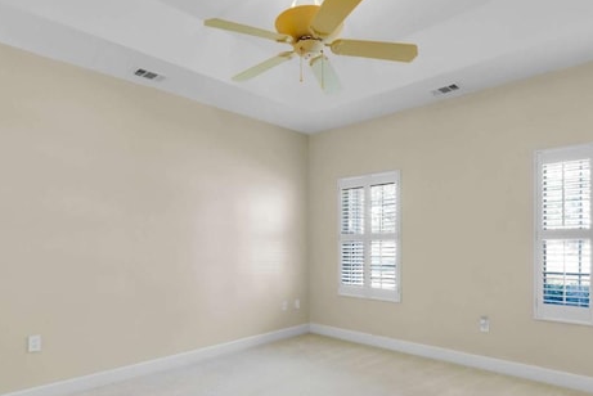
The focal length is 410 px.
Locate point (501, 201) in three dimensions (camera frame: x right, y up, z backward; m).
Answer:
(2.01, -0.04, -3.99)

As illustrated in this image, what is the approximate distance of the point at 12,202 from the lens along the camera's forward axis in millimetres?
3227

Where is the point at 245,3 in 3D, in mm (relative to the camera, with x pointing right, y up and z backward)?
(-405, 1532, -3308)

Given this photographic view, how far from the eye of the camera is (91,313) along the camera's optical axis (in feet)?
11.8

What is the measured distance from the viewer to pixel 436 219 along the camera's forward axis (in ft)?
14.6

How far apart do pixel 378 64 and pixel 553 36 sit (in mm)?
1495

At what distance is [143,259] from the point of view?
3962 millimetres

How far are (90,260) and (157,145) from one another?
128 centimetres

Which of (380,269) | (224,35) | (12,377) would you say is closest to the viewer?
(12,377)

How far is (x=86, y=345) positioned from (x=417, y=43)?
399 cm

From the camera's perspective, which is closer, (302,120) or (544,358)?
(544,358)

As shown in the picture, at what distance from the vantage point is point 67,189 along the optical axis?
139 inches

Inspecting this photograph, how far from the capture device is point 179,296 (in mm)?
4218

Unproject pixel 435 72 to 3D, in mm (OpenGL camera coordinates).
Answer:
(1275, 1145, -3798)

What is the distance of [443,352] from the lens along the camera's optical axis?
4258 mm

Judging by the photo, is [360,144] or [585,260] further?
[360,144]

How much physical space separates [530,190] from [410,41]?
1776 millimetres

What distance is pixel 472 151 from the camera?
424 centimetres

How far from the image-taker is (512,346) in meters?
3.79

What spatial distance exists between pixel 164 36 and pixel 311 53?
1.65 m

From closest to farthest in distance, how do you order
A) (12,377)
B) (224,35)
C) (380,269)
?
(12,377), (224,35), (380,269)

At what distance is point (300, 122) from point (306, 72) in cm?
91

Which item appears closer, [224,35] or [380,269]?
[224,35]
